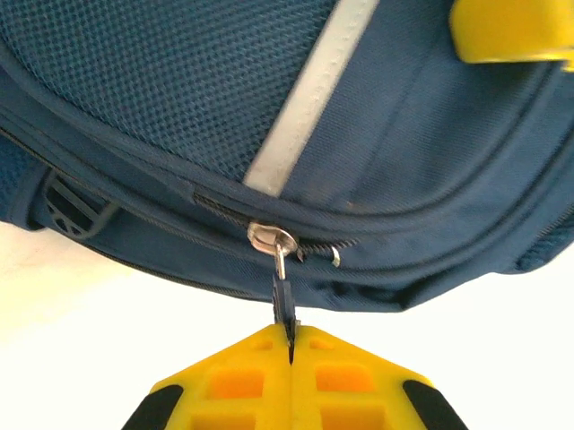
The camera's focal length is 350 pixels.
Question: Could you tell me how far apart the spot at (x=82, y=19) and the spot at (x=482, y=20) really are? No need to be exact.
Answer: A straight line from the spot at (x=82, y=19) to the spot at (x=482, y=20) would be 102 mm long.

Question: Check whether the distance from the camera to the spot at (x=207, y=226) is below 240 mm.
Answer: yep

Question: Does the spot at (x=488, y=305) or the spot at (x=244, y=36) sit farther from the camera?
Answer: For the spot at (x=488, y=305) versus the spot at (x=244, y=36), the deeper object is the spot at (x=488, y=305).

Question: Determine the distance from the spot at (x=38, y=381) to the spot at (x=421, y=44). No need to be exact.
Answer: As the crow flies, the spot at (x=38, y=381) to the spot at (x=421, y=44) is 236 mm.

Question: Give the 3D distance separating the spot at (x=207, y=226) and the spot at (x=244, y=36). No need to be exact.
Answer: A string stretched from the spot at (x=207, y=226) to the spot at (x=244, y=36) would measure 58 mm.

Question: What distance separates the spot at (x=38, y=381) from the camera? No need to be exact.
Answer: The distance from the camera to the spot at (x=38, y=381) is 185 mm.

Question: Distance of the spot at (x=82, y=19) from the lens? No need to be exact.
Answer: In this image, the depth of the spot at (x=82, y=19) is roughly 90 mm.

